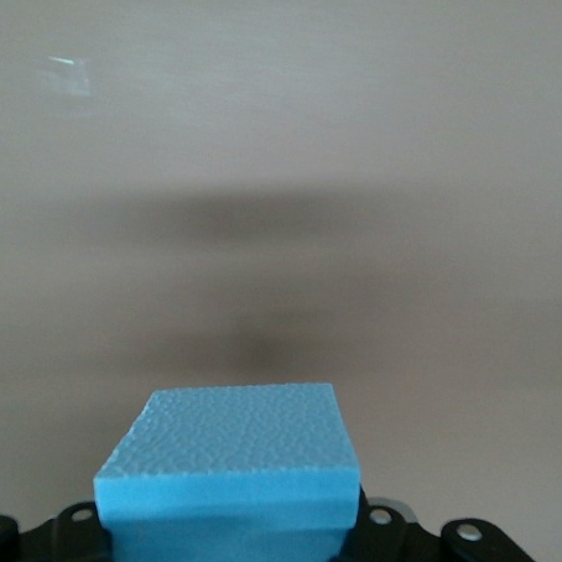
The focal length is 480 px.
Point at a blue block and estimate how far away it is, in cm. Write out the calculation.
Pixel: (229, 480)
Edge pixels: (94, 481), (359, 481)
Size in pixels = 359 − 94 = 265 px
True size ≈ 6.1 cm
Depth = focal length × true size ÷ size in pixels = 480 × 6.1 ÷ 265 = 11.0 cm
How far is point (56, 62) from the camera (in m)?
0.26
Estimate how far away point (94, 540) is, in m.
0.10
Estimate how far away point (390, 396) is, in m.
0.33
